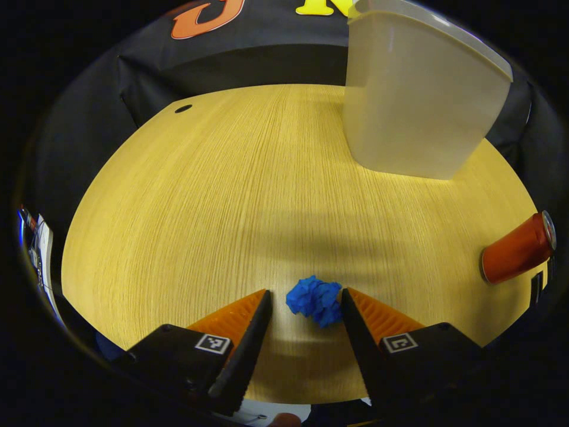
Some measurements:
**Question:** quick q: pixel (440, 312) farther from cam than pixel (377, 142)?
**Answer:** no

**Question:** Which is farther out, pixel (196, 128) or pixel (352, 178)?
**Answer:** pixel (196, 128)

**Question:** Estimate the camera's range to pixel (197, 318). Give it in metres. Digits only.
**Answer:** 0.126

